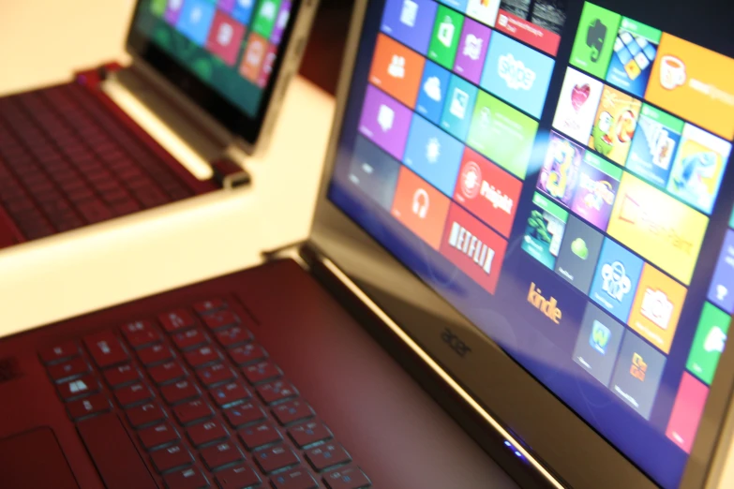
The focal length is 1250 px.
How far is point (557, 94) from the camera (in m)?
0.406
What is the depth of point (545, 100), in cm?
41.1
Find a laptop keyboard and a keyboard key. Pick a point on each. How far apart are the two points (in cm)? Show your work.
Laptop keyboard: pixel (194, 406), depth ≈ 44.4 cm
Keyboard key: pixel (327, 456), depth ≈ 42.8 cm
Difference in the image plane ≈ 5.0 cm
Depth difference = 44.4 - 42.8 = 1.6 cm
Straight-line distance = sqrt(difference in the image plane^2 + depth difference^2) = sqrt(5.0^2 + 1.6^2) = 5.2 cm
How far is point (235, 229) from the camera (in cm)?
56.9
